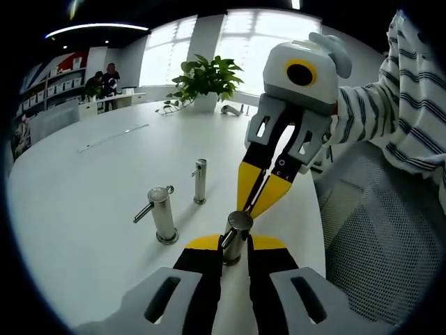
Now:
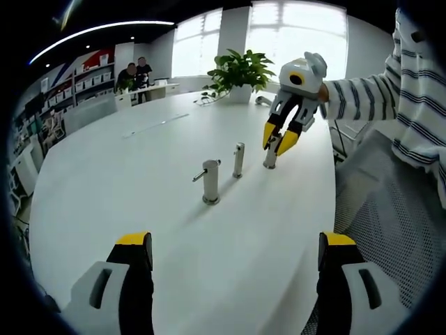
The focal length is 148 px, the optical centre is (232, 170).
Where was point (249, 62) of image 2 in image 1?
[217, 69]
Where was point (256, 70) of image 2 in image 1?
[223, 78]
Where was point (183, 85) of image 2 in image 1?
[149, 94]
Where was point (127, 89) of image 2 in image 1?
[94, 97]
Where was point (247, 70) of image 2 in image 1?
[213, 76]
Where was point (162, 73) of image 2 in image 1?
[129, 81]
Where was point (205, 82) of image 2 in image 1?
[169, 91]
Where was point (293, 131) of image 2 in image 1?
moved
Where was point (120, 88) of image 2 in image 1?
[88, 96]
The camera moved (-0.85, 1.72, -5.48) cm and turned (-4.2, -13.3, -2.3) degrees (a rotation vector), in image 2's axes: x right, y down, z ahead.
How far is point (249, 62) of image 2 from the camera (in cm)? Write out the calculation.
In image 1: (217, 69)
Lens distortion: too large to triangulate
Depth by eye ≈ 71.9 cm
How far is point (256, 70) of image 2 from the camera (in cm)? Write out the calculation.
In image 1: (223, 78)
Lens distortion: too large to triangulate
Depth by eye ≈ 70.7 cm
